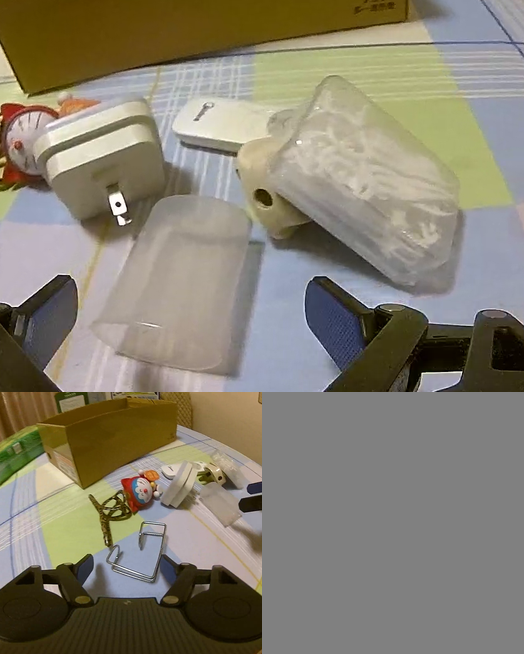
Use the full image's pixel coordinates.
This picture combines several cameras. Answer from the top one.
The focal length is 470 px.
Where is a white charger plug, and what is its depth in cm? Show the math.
Pixel: (102, 165)
Edges: (46, 181), (159, 140)
Span in the image = √((159 - 46)² + (181 - 140)²) = 120 px
True span ≈ 5.9 cm
Distance = focal length · true span / span in the image = 470 · 5.9 / 120 = 23.1 cm
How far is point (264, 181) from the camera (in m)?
0.204
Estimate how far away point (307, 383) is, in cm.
17.0
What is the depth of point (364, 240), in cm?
18.3
